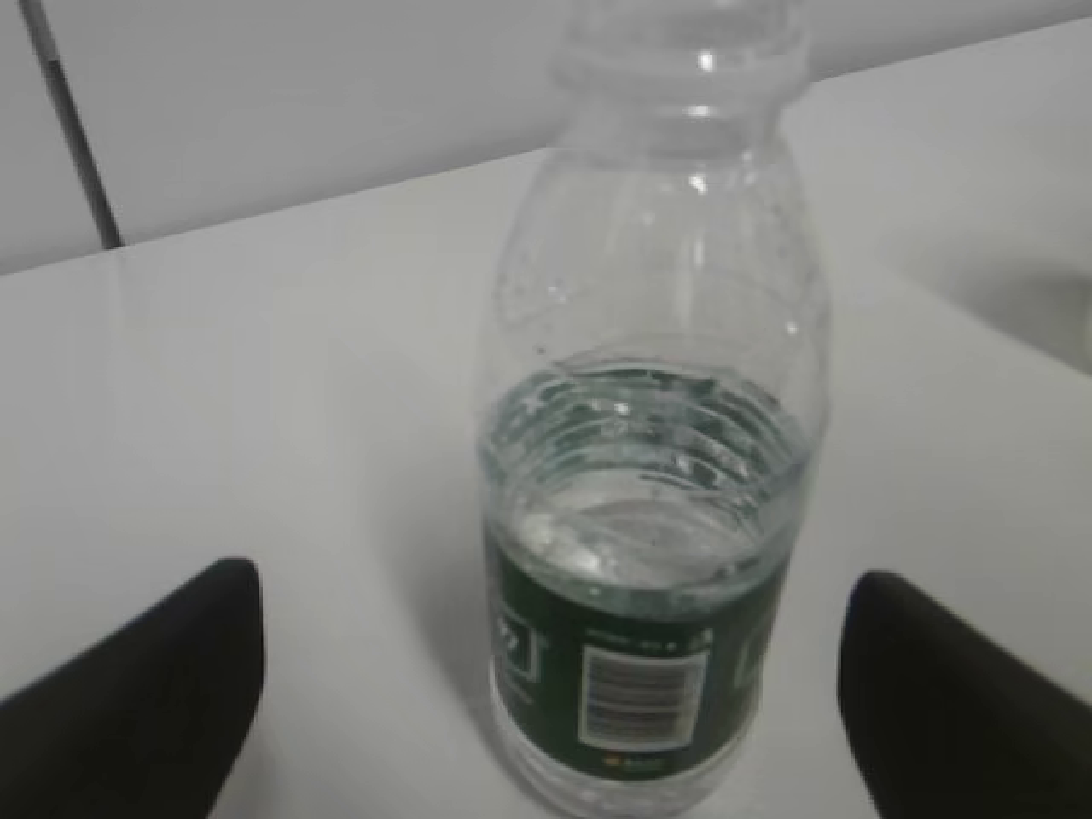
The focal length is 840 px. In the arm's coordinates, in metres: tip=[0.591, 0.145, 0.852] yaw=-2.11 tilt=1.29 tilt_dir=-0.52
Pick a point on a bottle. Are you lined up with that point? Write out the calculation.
Bottle: at (649, 511)
Going straight down, the gripper lands: below the picture
Error right in the picture ≈ 0.015 m
Error up in the picture ≈ 0.020 m
Picture right, in the arm's axes = (cos(yaw), sin(yaw)) = (cos(-2.11), sin(-2.11)) = (-0.513, -0.858)
Picture up, in the arm's axes = (-sin(yaw), cos(yaw)) = (0.858, -0.513)
Move = error right * picture right + error up * picture up = 0.015 * (-0.513, -0.858) + 0.020 * (0.858, -0.513) = (0.009, -0.023) m
Target = tip + move = (0.591, 0.145) + (0.009, -0.023) = (0.600, 0.122) m
Length of the move = sqrt(0.009^2 + (-0.023)^2) = 0.025 m
Lined up (within 0.02 m)? 0.025 >= 0.02, so no
